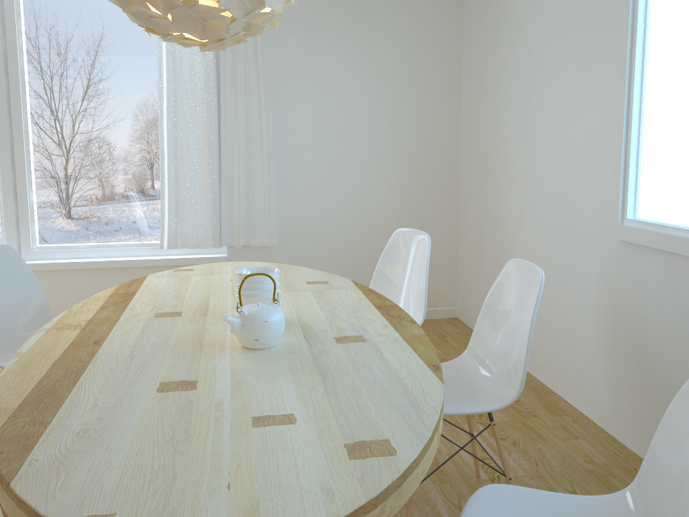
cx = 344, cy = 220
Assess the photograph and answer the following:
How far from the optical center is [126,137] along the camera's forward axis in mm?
4045

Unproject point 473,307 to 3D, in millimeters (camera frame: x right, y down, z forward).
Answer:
(913, 612, 4218)

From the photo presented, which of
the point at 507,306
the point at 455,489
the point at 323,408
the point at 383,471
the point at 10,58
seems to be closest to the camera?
the point at 383,471

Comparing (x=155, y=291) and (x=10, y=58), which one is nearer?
(x=155, y=291)

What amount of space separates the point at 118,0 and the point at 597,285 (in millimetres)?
2301

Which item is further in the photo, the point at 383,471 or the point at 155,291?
the point at 155,291

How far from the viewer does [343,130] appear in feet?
13.8

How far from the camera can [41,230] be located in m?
4.02

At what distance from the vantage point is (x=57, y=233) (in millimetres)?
4039

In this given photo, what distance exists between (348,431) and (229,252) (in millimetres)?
3094

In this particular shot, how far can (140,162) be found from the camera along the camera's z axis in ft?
13.4

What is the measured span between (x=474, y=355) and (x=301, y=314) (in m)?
0.69

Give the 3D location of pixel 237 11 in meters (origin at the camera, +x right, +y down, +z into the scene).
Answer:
(-0.29, -0.58, 1.65)

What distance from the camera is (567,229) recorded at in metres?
3.00

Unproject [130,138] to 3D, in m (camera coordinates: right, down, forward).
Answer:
(-1.46, -0.56, 4.05)

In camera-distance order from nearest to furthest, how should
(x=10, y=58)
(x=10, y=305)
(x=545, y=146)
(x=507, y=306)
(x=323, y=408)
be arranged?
(x=323, y=408), (x=507, y=306), (x=10, y=305), (x=545, y=146), (x=10, y=58)

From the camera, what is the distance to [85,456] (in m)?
1.10

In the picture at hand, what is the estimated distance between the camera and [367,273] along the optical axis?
4.38 m

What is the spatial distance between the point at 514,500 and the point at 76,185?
11.6 ft

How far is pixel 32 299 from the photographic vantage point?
2.57 m

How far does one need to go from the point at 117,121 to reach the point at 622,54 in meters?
3.10

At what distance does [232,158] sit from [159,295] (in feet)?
6.14

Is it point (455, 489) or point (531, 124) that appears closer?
point (455, 489)
